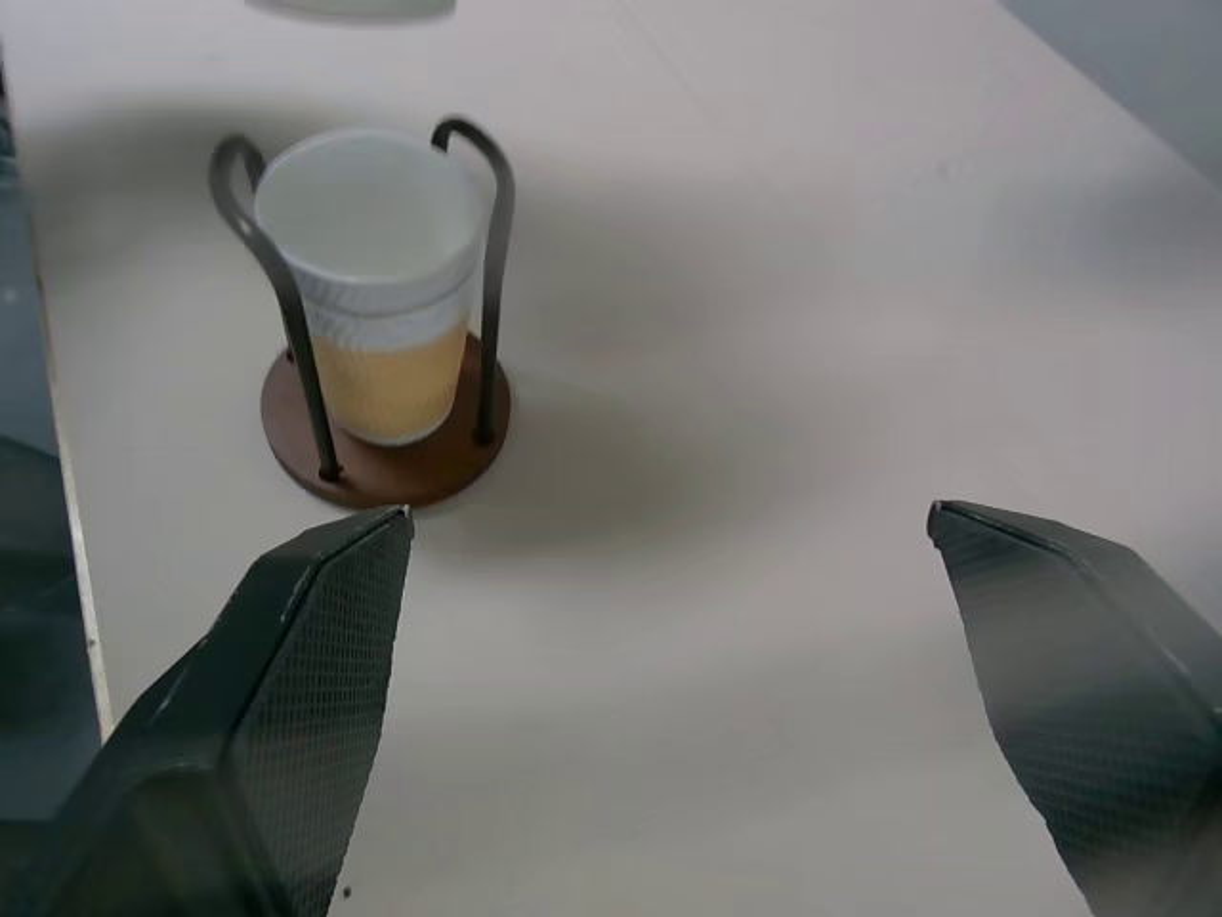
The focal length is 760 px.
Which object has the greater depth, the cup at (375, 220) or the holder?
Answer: holder
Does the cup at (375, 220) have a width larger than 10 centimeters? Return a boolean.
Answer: false
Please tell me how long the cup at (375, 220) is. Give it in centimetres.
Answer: 11.1
